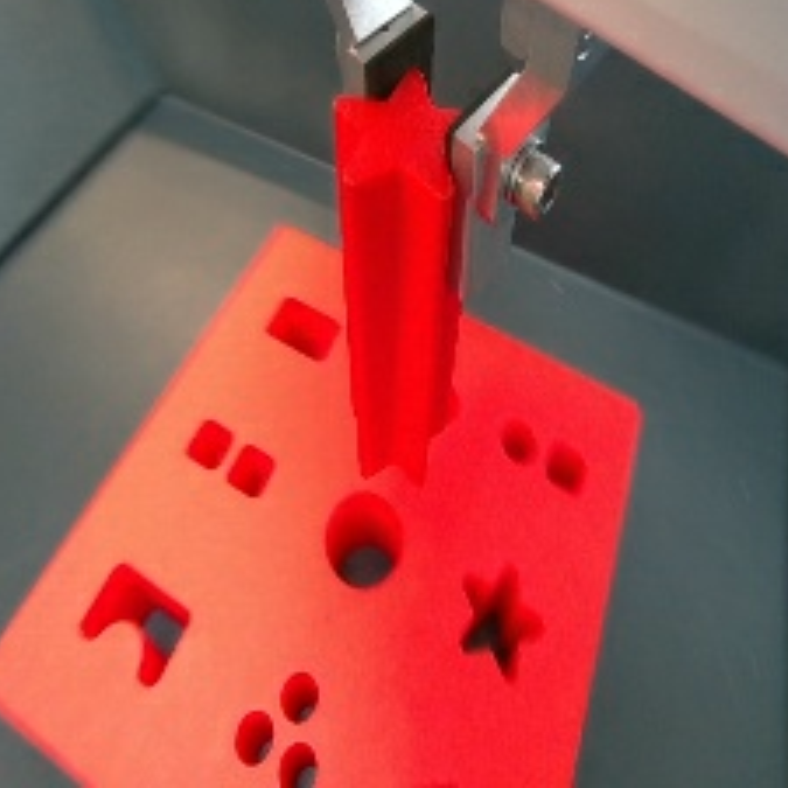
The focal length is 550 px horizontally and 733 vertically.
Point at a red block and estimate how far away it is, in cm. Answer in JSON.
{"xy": [232, 604], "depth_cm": 23.9}
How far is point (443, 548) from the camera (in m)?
0.255
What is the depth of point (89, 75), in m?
0.450
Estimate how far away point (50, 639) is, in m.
0.229
